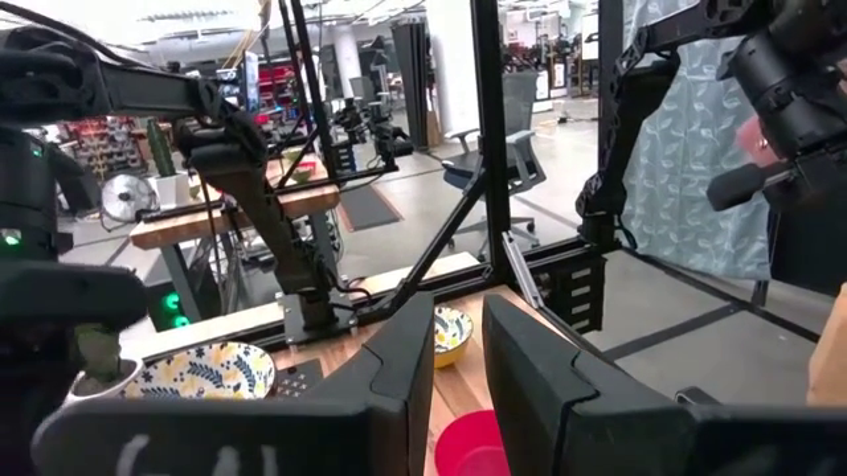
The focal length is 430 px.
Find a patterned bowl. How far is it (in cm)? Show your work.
Position in the image: (225, 369)
Edge pixels: (145, 369), (274, 371)
Size in pixels = sqrt((274 - 145)^2 + (371 - 369)^2) = 129 px
Real size ≈ 10.5 cm
Distance = focal length * real size / size in pixels = 430 * 10.5 / 129 = 35.0 cm
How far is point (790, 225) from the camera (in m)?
1.80
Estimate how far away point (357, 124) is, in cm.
265.9
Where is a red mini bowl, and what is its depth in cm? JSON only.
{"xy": [469, 447], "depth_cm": 50.3}
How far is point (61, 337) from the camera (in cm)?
21.4
